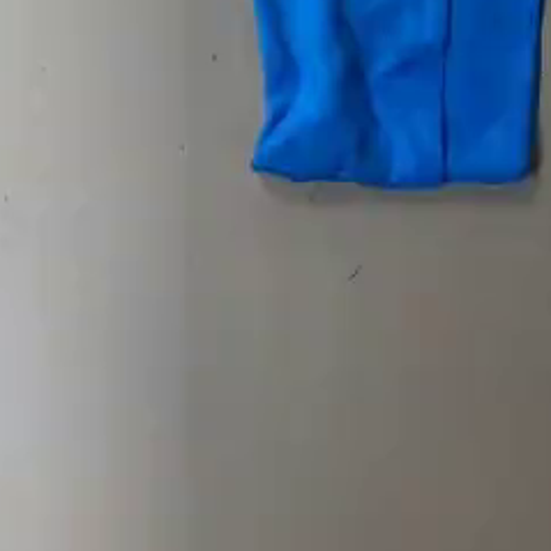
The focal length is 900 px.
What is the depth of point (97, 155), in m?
0.555
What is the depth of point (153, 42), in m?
0.538
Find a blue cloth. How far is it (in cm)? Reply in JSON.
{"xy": [399, 28], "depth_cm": 52.6}
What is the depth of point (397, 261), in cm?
56.7
